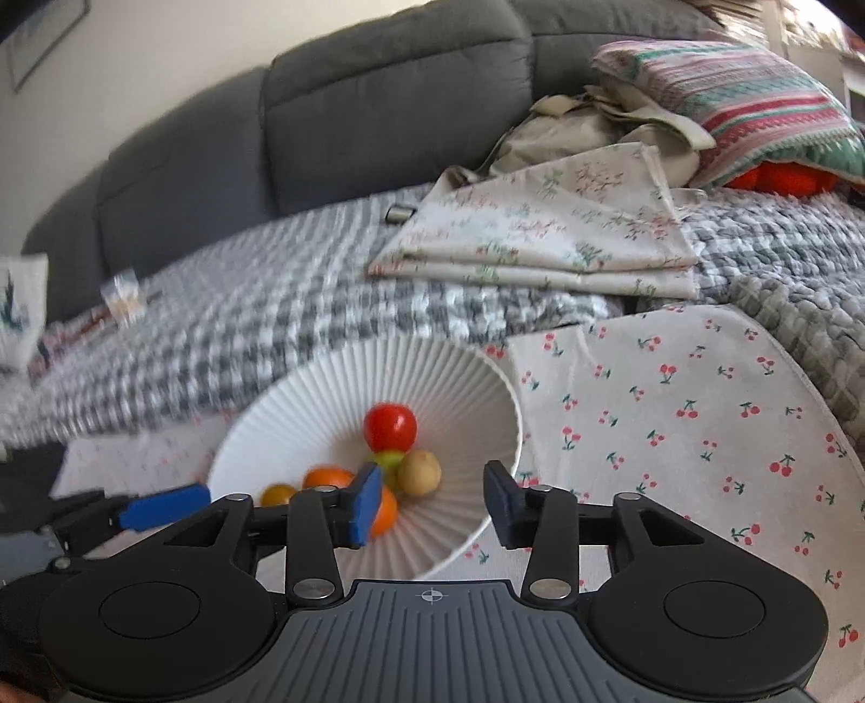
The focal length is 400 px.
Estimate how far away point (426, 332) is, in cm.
33.7
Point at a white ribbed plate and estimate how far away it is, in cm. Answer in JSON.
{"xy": [303, 400], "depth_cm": 31.2}
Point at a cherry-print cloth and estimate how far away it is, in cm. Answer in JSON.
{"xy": [676, 411], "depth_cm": 23.1}
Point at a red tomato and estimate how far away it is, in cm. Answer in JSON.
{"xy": [391, 426], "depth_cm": 25.8}
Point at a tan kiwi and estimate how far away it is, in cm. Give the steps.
Location: (419, 473)
Opposite edges: (419, 450), (419, 498)
Apparent span = 498 - 450 = 48 px
True span: about 2.8 cm
Depth = focal length * true span / apparent span = 400 * 2.8 / 48 = 23.3 cm
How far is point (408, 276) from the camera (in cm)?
37.0
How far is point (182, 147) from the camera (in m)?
0.728
